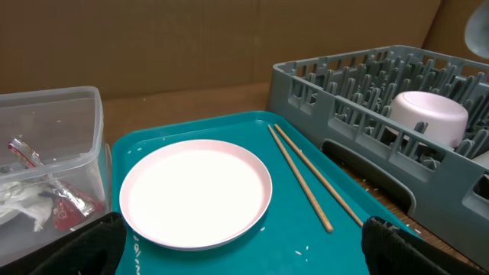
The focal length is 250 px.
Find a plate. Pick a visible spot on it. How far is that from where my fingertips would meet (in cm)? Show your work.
Where the fingertips would meet: pixel (242, 226), depth ≈ 9.5 cm
Plate: pixel (195, 194), depth ≈ 31.9 cm
Ahead = object depth - fingertip depth = 31.9 - 9.5 = 22.4 cm
Right of the fingertips ≈ -6.2 cm
Down from the fingertips ≈ 3.8 cm
Distance = sqrt(ahead^2 + right^2 + down^2) = sqrt(22.4^2 + (-6.2)^2 + 3.8^2) = 23.6 cm
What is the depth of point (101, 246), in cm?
7.9
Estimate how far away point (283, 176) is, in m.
0.361
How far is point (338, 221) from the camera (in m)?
0.299
